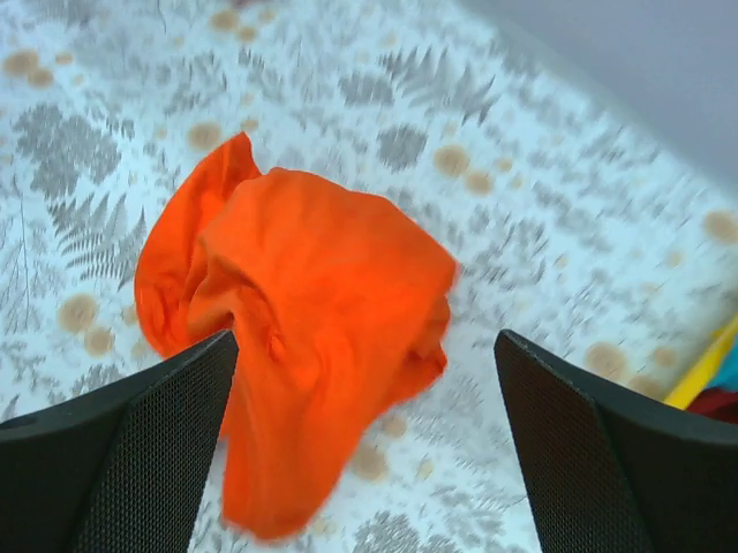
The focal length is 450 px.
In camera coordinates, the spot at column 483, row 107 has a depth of 53.1 centimeters.
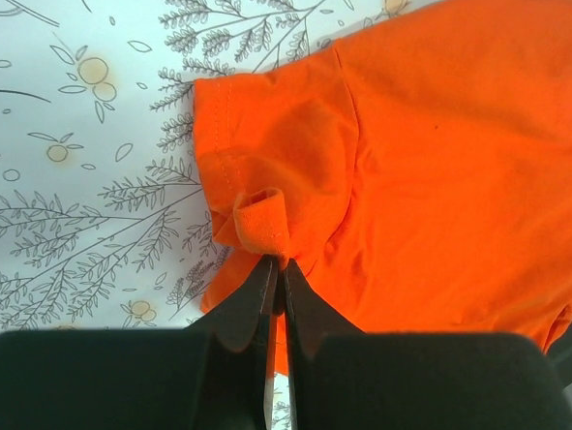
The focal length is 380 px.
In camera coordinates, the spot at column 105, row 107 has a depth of 18.0 centimeters.
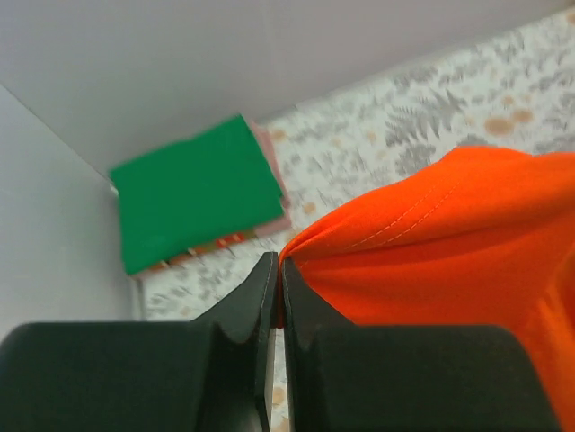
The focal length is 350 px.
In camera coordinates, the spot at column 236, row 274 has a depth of 51.5 centimeters.
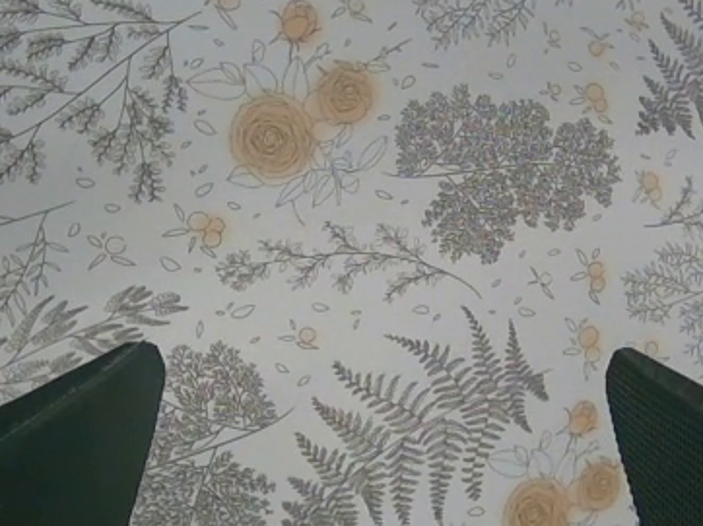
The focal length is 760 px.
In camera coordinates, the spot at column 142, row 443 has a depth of 14.5 centimeters.
